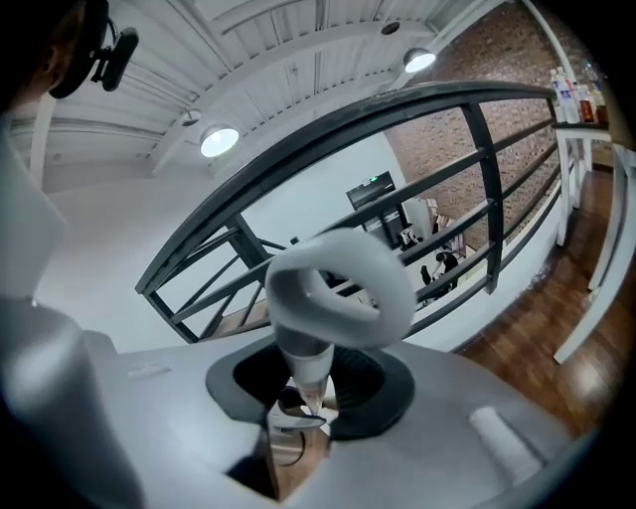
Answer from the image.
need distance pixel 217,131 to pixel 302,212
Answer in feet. 13.6
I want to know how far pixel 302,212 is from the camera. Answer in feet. 17.4
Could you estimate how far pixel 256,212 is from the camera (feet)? 16.6
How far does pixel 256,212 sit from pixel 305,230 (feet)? 6.1
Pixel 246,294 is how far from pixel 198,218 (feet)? 8.5
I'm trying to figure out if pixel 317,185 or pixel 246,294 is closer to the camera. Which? pixel 246,294
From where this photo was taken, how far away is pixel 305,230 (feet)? 18.1
